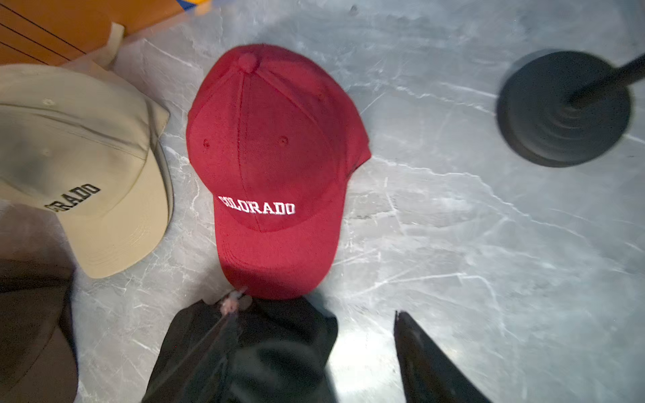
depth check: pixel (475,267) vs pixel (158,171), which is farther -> Pixel (158,171)
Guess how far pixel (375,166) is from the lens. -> About 0.278 metres
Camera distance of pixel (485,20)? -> About 0.267 metres
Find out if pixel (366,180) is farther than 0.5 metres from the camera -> No
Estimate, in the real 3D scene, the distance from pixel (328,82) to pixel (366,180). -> About 0.117 metres
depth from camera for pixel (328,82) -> About 0.212 metres
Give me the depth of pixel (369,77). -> About 0.287 metres
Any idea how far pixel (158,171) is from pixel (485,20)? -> About 0.454 metres
